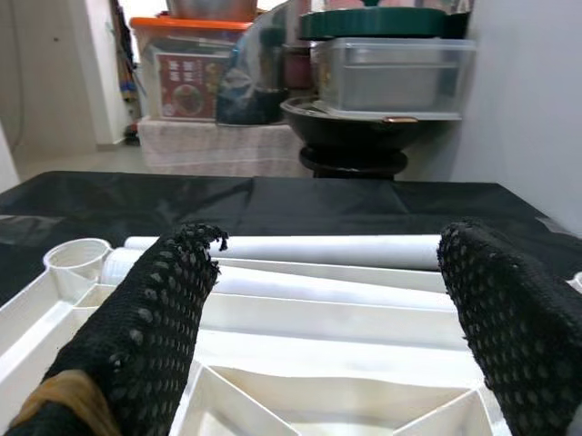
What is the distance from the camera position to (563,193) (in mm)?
512

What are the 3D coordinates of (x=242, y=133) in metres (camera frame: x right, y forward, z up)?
(-0.146, 1.088, 0.239)

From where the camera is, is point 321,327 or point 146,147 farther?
point 146,147

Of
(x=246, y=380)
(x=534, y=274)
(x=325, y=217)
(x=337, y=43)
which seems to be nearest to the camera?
(x=534, y=274)

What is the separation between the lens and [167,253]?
76 mm

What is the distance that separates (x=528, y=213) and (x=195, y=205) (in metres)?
0.477

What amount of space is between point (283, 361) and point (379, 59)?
2.088 feet

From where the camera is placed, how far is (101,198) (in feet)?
1.773

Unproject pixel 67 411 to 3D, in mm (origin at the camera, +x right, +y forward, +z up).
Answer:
(-29, 48, -25)

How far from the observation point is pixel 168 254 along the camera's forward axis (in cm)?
7.6

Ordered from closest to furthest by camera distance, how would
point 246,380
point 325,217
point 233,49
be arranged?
point 246,380 < point 325,217 < point 233,49

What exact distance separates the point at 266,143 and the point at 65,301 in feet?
2.814

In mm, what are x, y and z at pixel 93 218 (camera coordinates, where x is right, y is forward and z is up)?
(-256, 475, -5)

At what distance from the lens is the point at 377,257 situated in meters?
0.362

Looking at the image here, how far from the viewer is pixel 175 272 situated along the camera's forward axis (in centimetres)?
7.5

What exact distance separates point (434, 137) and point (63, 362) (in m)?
0.917

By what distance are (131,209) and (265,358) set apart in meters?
0.334

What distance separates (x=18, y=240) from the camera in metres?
0.417

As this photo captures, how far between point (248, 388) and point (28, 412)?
0.648ft

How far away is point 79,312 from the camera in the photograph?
27.3 cm

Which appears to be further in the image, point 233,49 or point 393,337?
point 233,49

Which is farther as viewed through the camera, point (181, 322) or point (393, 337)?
point (393, 337)

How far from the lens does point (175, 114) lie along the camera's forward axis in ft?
3.566
